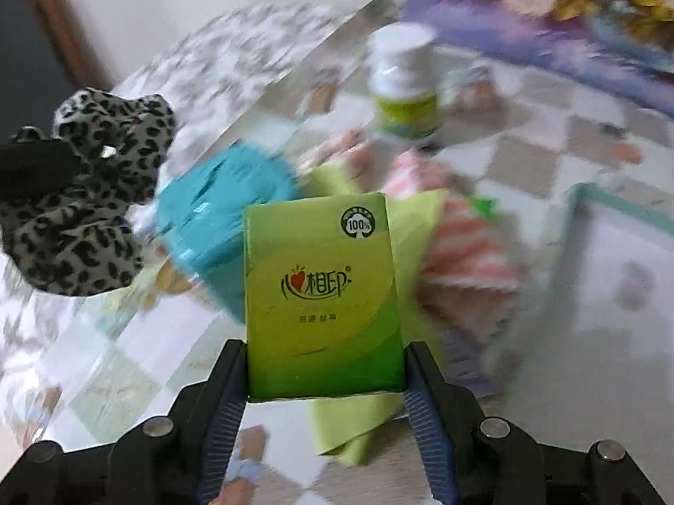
1. Treating the picture as a map oriented with north at the top, which is further south: the white pill bottle seen at (404, 85) or the green tissue pack?
the green tissue pack
2. If two balls were rolled at equal speed straight from the camera, one to the green tissue pack and one to the white pill bottle seen at (404, 85), which object would be hit first, the white pill bottle seen at (404, 85) or the green tissue pack?
the green tissue pack
